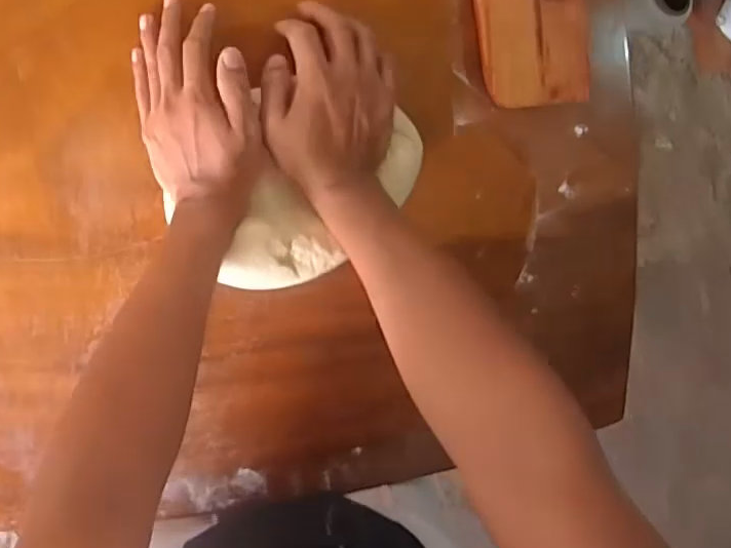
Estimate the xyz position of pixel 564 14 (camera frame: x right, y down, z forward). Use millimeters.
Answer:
(194, -235, 534)

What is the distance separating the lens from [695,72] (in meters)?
1.443

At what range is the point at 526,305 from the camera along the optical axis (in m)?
0.628

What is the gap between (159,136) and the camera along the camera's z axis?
0.454 m

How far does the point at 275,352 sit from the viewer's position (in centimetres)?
58.5

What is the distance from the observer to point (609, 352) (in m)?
0.667

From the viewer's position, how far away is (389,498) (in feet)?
2.126

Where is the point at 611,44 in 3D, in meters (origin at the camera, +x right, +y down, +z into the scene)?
(0.256, -0.223, 0.573)

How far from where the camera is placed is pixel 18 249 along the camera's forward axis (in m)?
0.490

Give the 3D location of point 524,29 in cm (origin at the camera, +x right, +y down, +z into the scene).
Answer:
(14.9, -21.4, 52.5)

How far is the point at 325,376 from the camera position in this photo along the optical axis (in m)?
0.603

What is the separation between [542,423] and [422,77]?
32.6 cm

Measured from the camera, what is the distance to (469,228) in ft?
1.940

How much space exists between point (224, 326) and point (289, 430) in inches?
5.00
